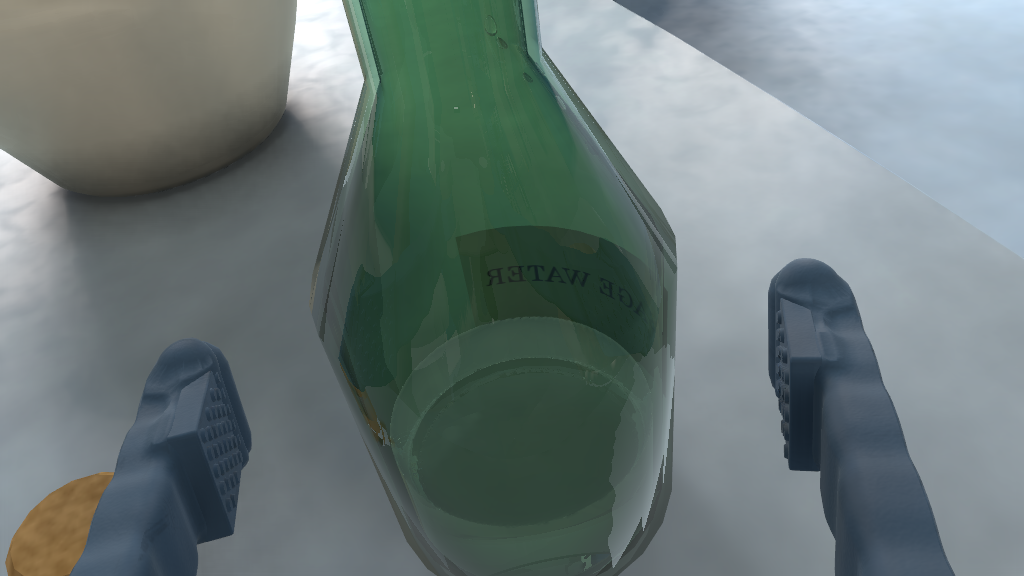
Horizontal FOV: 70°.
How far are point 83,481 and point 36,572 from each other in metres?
0.029

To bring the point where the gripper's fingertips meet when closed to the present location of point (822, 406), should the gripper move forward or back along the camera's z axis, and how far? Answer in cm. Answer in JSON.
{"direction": "back", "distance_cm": 4.5}

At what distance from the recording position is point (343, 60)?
536 mm

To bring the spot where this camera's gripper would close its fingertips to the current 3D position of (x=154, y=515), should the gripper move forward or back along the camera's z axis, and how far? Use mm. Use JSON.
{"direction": "back", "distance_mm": 55}

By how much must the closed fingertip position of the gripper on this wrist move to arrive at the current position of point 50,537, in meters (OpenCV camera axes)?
(-0.129, 0.055, 0.033)

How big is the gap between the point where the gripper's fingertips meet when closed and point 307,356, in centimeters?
15.5

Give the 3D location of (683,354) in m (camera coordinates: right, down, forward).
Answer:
(0.066, 0.025, 0.281)

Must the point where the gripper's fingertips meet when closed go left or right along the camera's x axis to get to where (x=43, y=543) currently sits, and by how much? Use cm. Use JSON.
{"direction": "left", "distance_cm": 13.0}

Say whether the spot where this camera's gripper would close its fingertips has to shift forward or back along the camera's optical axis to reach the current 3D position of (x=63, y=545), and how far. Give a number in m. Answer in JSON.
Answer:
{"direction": "forward", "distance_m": 0.031}

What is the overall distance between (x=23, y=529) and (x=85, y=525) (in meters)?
0.019

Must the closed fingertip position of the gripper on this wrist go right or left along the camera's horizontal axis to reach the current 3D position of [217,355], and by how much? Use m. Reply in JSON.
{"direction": "left", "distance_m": 0.064}

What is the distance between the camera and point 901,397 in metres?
0.253

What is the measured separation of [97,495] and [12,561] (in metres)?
0.026

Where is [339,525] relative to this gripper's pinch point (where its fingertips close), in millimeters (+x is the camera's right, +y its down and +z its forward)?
(-54, 62, 68)

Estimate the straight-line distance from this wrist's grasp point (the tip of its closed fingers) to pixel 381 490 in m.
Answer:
0.102

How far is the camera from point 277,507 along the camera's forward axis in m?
0.252

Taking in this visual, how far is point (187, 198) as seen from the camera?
0.417 m

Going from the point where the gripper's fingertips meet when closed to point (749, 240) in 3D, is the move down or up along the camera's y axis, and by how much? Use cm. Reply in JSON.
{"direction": "up", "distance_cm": 3.8}

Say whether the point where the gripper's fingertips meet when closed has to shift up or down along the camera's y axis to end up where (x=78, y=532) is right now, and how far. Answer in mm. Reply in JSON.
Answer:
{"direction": "down", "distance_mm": 53}

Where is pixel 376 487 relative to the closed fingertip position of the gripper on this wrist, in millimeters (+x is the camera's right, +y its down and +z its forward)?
(-44, 52, 77)
